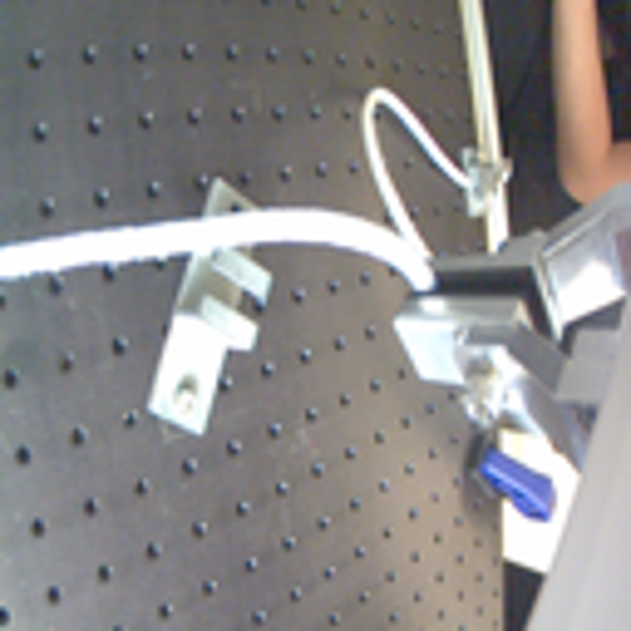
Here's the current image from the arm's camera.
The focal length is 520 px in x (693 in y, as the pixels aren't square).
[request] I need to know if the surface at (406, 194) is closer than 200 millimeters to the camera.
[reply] No.
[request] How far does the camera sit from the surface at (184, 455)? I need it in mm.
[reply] Roughly 238 millimeters from the viewpoint.
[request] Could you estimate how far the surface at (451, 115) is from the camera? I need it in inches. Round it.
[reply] About 14 inches from the camera.
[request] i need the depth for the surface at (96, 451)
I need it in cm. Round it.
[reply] 21 centimeters.
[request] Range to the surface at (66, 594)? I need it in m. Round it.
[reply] About 0.20 meters.
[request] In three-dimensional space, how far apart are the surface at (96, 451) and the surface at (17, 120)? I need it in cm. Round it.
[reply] Around 11 centimeters.
